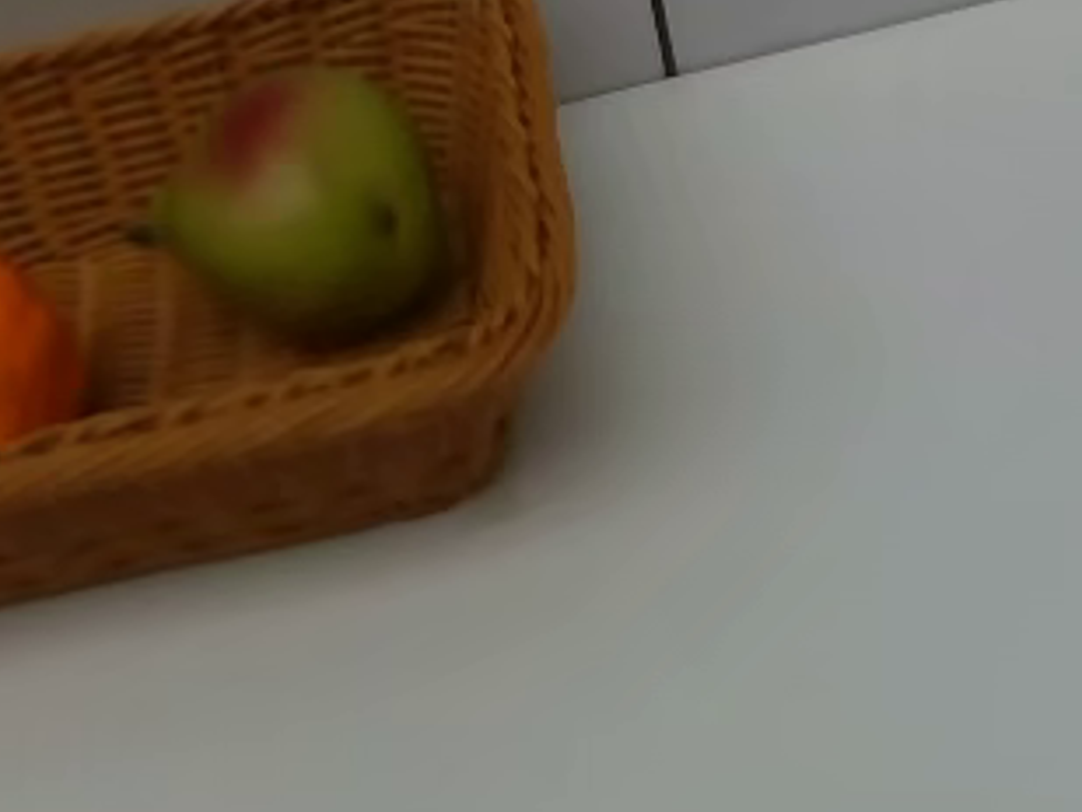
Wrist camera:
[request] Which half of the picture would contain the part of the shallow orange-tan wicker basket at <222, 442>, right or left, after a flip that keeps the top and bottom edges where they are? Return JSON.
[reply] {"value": "right"}
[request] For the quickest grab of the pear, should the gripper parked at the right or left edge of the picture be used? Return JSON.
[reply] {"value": "left"}
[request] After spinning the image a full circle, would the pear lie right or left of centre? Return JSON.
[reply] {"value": "left"}
